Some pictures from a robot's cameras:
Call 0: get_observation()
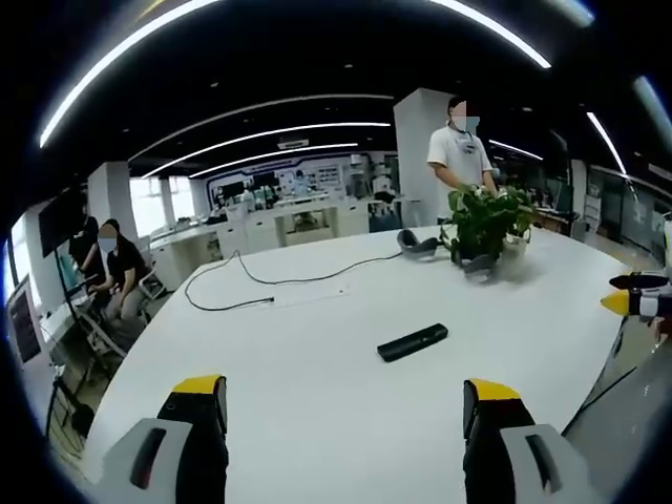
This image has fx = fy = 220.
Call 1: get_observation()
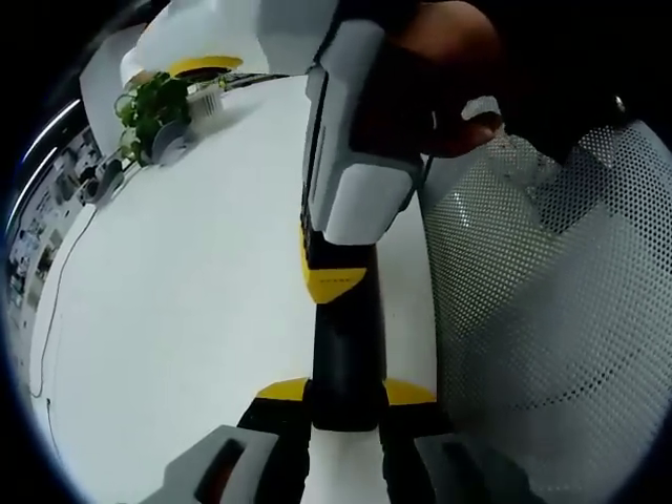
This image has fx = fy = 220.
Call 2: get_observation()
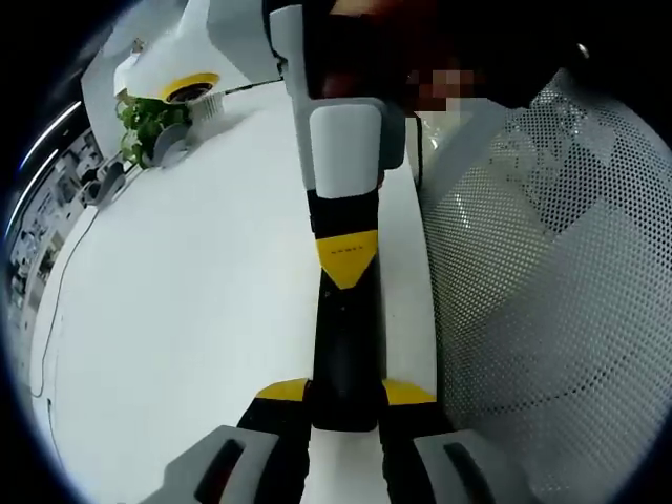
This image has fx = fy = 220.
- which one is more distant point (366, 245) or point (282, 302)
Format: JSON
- {"estimate": "point (282, 302)"}
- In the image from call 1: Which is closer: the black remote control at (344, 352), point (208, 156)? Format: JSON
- {"estimate": "black remote control at (344, 352)"}
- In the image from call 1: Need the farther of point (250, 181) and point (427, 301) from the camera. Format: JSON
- {"estimate": "point (250, 181)"}
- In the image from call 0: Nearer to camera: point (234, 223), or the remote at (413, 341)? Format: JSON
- {"estimate": "remote at (413, 341)"}
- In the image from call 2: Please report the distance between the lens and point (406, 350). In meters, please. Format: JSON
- {"estimate_m": 0.13}
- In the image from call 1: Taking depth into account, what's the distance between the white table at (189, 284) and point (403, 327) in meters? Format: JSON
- {"estimate_m": 0.18}
